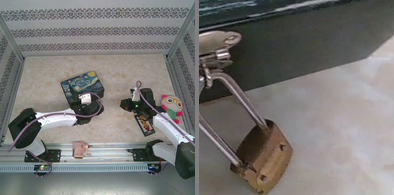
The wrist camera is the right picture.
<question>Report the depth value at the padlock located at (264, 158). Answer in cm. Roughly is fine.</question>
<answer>16 cm.</answer>
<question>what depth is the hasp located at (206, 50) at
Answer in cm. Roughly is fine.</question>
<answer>11 cm.</answer>
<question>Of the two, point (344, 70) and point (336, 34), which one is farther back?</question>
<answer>Point (344, 70).</answer>
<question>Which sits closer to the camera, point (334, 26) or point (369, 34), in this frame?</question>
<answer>Point (334, 26).</answer>
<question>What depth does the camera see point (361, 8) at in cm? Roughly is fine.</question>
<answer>14 cm.</answer>
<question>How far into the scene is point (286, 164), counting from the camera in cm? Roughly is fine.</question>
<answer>18 cm.</answer>
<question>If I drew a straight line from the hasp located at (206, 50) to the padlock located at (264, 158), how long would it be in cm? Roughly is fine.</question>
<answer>7 cm.</answer>
